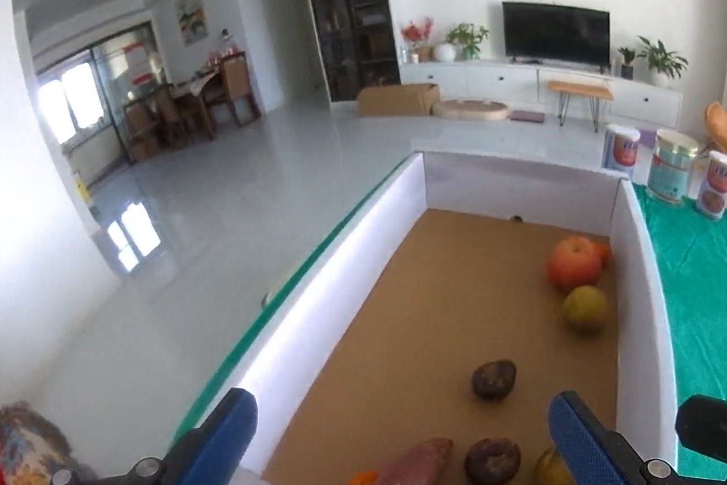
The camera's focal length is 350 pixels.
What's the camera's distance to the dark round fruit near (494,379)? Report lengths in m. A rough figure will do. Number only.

0.29

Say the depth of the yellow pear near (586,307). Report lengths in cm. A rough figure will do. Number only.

31

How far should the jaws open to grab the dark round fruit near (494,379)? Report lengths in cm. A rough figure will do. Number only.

4

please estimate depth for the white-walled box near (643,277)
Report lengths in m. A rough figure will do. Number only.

0.26

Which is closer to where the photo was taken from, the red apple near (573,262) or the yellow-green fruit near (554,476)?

yellow-green fruit

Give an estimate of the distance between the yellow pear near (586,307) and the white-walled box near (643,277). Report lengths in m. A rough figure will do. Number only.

0.07

